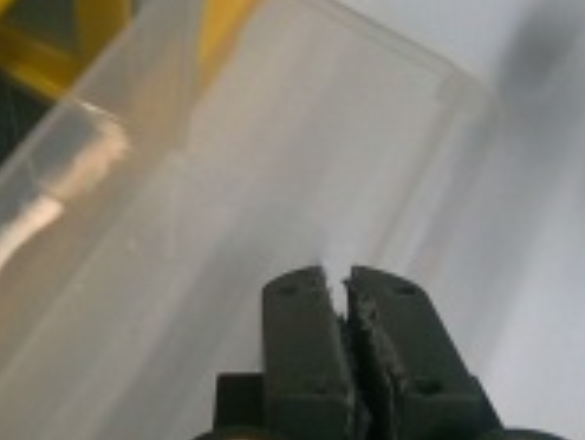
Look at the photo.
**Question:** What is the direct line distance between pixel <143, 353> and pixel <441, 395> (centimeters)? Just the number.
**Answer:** 17.4

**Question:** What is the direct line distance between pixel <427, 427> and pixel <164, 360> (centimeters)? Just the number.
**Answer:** 17.1

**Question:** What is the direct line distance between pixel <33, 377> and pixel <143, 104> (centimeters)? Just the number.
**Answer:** 9.0

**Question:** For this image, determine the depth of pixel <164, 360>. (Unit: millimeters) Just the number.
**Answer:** 237

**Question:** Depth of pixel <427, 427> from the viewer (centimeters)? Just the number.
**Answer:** 7.6

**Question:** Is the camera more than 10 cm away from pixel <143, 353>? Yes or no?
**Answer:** Yes

